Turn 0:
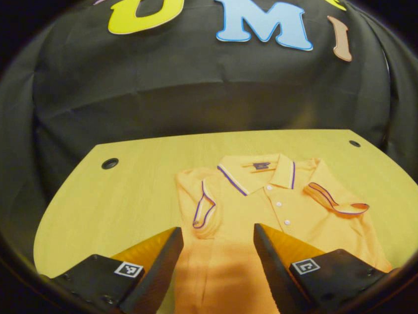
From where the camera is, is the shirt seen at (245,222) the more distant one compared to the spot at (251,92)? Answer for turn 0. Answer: no
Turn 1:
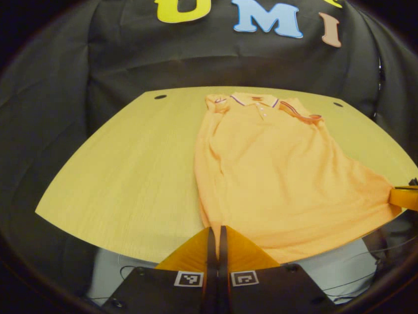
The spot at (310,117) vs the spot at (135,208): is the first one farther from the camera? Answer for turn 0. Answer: yes
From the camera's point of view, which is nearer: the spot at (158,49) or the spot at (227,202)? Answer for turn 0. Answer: Looking at the spot at (158,49) and the spot at (227,202), the camera sits closer to the spot at (227,202).
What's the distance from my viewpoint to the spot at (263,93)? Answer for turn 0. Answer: The camera's distance to the spot at (263,93) comes out to 0.487m.
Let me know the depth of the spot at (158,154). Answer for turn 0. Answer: Relative to the camera, the spot at (158,154) sits at a depth of 0.421m.
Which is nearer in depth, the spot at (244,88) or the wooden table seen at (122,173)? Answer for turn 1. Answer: In the depth comparison of the spot at (244,88) and the wooden table seen at (122,173), the closer one is the wooden table seen at (122,173).
